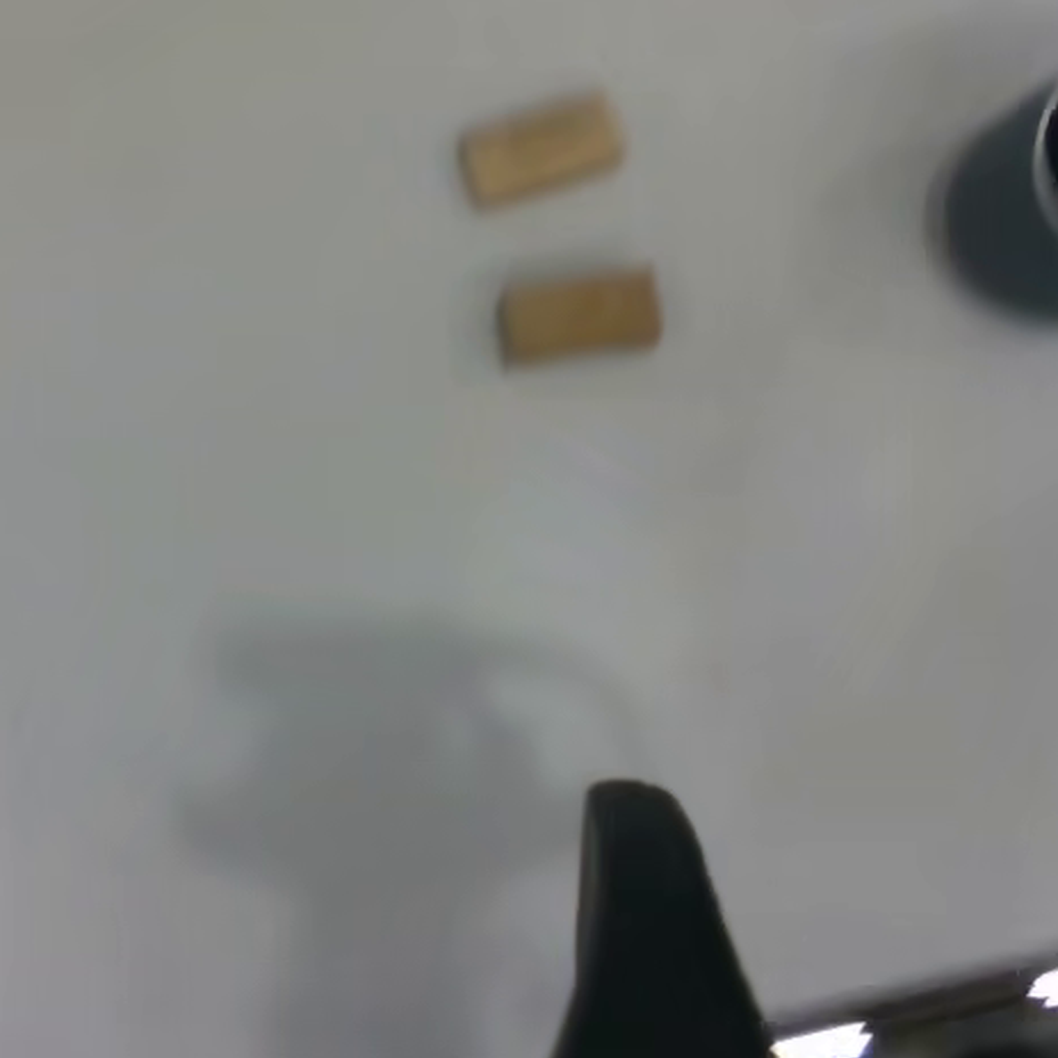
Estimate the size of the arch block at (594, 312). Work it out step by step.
Physical size ≈ 6.4 cm
Edge pixels: (499, 326), (659, 304)
Size in pixels = √((659 - 499)² + (326 - 304)²) = 162 px
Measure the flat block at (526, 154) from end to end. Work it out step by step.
Physical size ≈ 6.9 cm
Edge pixels: (461, 176), (619, 123)
Size in pixels = √((619 - 461)² + (176 - 123)²) = 167 px
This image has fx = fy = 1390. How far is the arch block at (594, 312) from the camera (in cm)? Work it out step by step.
Depth = focal length × physical size / size in pixels = 1390 × 6.4 / 162 = 54.9 cm
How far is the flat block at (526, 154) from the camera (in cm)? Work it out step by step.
Depth = focal length × physical size / size in pixels = 1390 × 6.9 / 167 = 57.4 cm
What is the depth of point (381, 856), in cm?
57.1
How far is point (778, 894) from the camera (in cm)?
55.9
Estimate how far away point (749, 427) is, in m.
0.58
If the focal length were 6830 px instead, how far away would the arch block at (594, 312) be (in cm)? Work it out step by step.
Depth = focal length × physical size / size in pixels = 6830 × 6.4 / 162 = 269.8 cm
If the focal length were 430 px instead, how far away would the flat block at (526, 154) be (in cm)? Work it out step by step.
Depth = focal length × physical size / size in pixels = 430 × 6.9 / 167 = 17.8 cm
